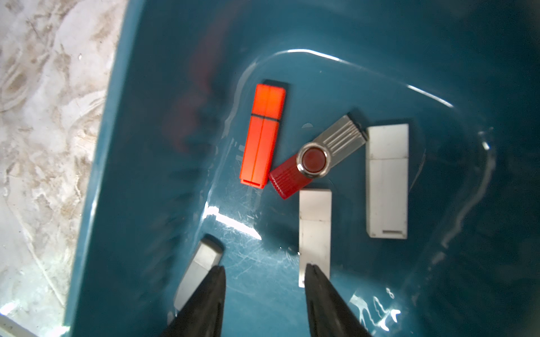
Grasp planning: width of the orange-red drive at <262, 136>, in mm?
Around 17 millimeters.
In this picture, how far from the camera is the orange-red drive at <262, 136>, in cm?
Around 11 centimeters.
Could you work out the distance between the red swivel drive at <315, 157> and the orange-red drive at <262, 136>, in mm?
Around 32 millimeters.
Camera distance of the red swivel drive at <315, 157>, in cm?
Around 10 centimeters.
